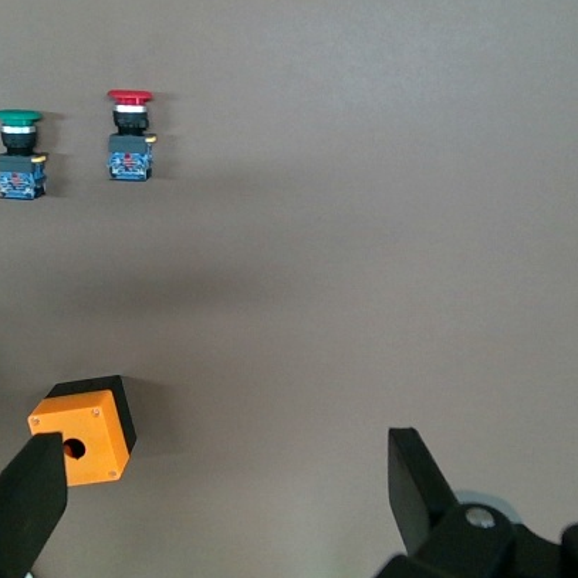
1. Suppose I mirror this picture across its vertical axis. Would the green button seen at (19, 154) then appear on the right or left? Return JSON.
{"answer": "right"}
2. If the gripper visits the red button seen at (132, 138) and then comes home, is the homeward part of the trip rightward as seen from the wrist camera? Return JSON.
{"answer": "yes"}
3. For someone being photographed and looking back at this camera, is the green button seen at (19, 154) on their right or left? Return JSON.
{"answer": "right"}
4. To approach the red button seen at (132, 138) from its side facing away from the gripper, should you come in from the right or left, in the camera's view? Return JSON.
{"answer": "left"}
